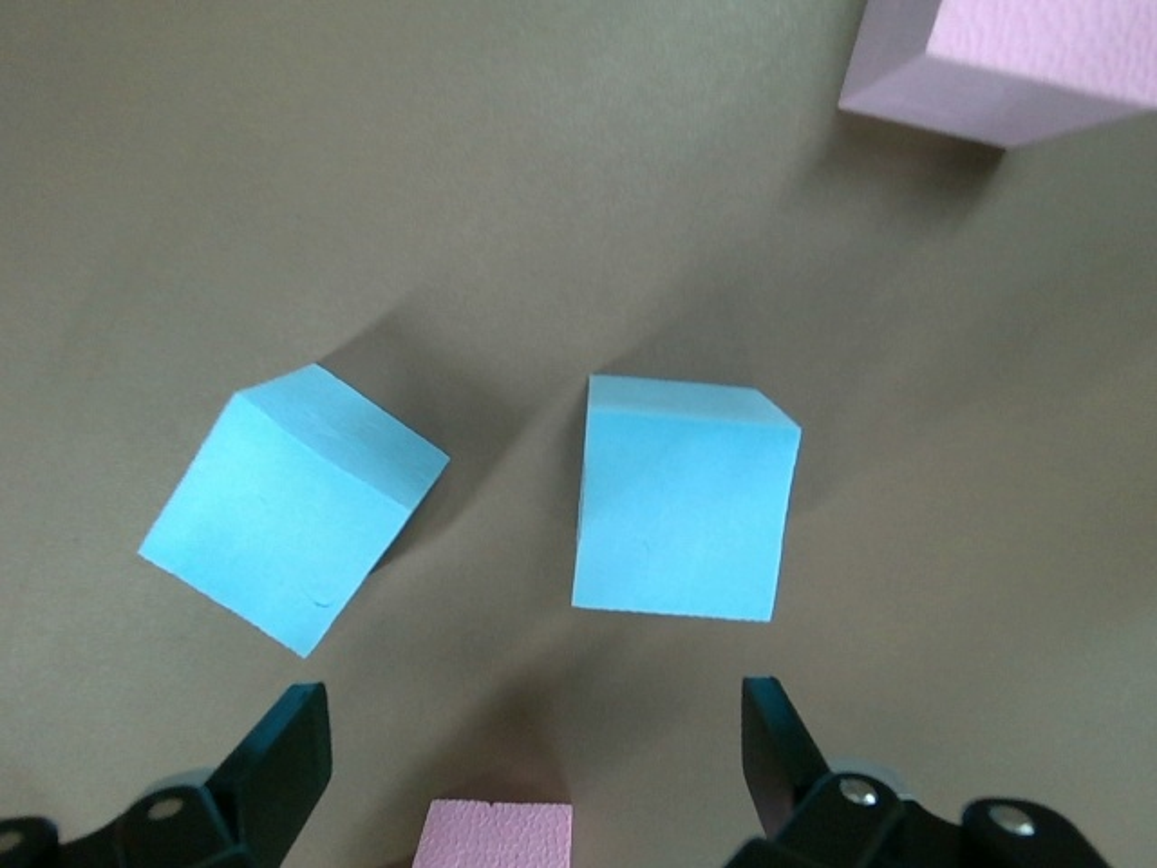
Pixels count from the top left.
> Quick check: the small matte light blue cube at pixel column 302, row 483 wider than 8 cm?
nope
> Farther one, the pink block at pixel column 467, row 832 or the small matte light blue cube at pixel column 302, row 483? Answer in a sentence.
Comparing the small matte light blue cube at pixel column 302, row 483 and the pink block at pixel column 467, row 832, the more distant object is the pink block.
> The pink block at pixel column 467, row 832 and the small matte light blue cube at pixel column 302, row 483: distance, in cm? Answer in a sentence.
The distance of the pink block at pixel column 467, row 832 from the small matte light blue cube at pixel column 302, row 483 is about 17.4 cm.
